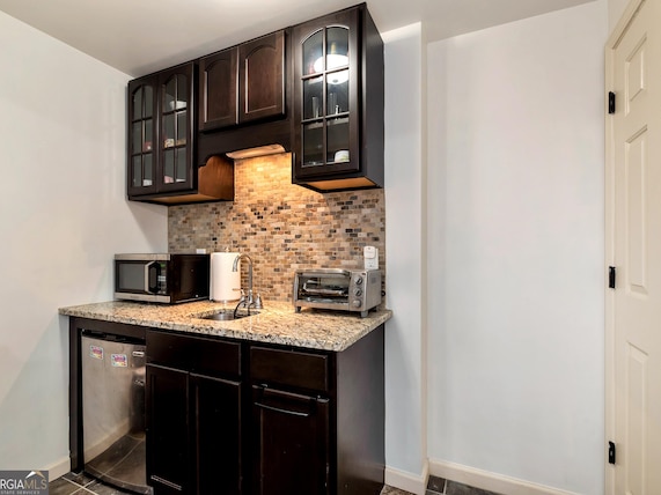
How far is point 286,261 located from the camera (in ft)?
7.34

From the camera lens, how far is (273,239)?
7.51ft

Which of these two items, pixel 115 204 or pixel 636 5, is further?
pixel 115 204

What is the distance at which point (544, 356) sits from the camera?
1.65m

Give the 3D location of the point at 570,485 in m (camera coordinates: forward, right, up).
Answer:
(1.59, 1.21, -1.20)

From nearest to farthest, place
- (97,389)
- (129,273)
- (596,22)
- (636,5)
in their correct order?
1. (636,5)
2. (596,22)
3. (97,389)
4. (129,273)

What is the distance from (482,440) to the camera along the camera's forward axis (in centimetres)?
178

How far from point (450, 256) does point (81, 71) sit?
258 centimetres

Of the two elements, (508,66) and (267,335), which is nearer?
(267,335)

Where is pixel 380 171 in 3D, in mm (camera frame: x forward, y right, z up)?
(1812, 282, 423)

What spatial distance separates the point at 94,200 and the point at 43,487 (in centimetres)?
166

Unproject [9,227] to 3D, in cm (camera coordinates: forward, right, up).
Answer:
(184, -171, 11)

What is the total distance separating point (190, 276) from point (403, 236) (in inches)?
56.7

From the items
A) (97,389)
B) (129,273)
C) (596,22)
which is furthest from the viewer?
(129,273)

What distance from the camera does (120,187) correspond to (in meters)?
2.40

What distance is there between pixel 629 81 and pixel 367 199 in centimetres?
129

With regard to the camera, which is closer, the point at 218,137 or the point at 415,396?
the point at 415,396

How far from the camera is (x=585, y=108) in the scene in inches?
62.1

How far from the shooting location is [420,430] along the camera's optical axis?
174 centimetres

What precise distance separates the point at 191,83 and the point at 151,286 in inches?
51.8

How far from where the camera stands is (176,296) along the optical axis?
215 cm

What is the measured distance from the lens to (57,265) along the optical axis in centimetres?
203

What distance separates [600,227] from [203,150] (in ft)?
7.49
